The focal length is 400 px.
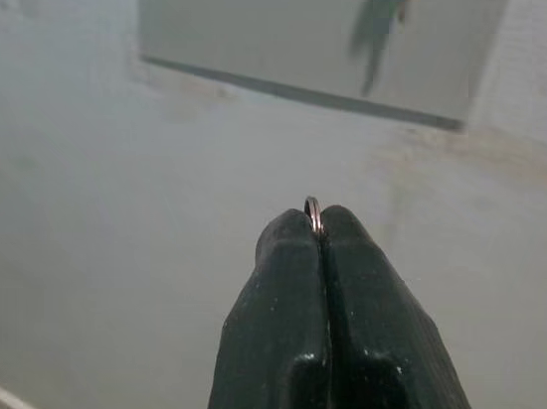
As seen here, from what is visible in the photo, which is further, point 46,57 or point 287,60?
point 46,57

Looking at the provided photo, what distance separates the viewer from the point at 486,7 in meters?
0.258

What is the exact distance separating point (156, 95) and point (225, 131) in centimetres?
7.8

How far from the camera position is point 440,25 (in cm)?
27.0

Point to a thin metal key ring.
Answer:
(311, 205)

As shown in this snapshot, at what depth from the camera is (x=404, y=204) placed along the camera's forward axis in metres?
0.327

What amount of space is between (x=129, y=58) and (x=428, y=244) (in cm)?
32.0

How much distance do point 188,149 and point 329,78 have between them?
154 mm

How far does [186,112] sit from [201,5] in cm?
9.3

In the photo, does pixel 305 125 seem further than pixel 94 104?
No

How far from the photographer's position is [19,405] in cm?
76.9

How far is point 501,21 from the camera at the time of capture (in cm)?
25.8

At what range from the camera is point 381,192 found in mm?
330

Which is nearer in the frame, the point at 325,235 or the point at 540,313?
the point at 325,235

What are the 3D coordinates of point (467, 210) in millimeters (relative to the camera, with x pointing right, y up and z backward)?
(153, -5, -310)

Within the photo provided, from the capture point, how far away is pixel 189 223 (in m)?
0.418

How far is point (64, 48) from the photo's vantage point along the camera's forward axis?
403 mm

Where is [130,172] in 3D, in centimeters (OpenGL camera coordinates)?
(-15.2, 3.4, -42.6)
